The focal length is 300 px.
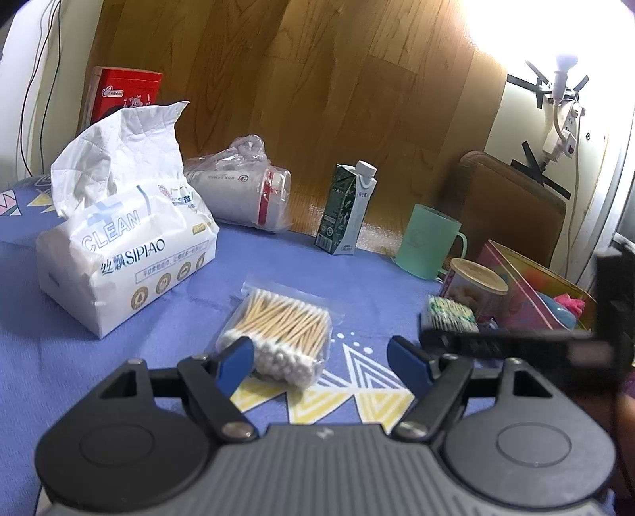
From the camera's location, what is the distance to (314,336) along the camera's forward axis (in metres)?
0.19

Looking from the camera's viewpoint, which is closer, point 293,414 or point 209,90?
point 293,414

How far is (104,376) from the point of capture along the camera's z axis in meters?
0.12

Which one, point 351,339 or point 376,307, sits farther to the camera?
point 376,307

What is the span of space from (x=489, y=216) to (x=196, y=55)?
1.913ft

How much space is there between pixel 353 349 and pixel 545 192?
1.870 ft

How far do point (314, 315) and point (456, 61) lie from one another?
0.49 metres

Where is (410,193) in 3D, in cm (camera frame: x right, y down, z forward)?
(15.1, -13.9, 49.2)

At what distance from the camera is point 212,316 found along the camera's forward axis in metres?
0.20

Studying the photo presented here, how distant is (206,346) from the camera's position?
177 millimetres

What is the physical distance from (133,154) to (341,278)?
244 millimetres

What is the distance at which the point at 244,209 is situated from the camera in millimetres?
360

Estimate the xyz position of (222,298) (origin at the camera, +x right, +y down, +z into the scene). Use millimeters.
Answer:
(-82, 20, 227)

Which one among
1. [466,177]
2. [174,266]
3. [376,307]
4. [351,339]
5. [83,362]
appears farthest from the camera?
[466,177]

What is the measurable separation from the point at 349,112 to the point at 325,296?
308 mm

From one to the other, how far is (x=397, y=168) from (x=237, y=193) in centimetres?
27.0

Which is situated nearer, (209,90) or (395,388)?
(395,388)

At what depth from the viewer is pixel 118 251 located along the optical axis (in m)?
0.15

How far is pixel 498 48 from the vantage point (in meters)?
0.36

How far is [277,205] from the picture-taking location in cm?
36.7

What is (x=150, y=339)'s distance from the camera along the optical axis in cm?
16.2

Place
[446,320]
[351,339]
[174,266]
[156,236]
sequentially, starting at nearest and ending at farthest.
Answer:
[156,236], [174,266], [351,339], [446,320]

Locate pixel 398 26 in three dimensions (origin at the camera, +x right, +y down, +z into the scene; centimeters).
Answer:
(12.0, -40.0, 34.3)
